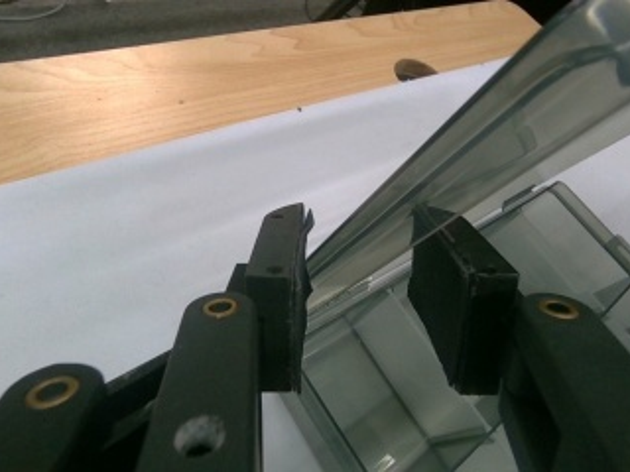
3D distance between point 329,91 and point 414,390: 9.0 inches
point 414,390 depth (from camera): 7.5 inches
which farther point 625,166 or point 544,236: point 625,166
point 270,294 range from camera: 3.0 inches
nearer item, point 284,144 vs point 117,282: point 117,282
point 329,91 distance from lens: 12.9 inches
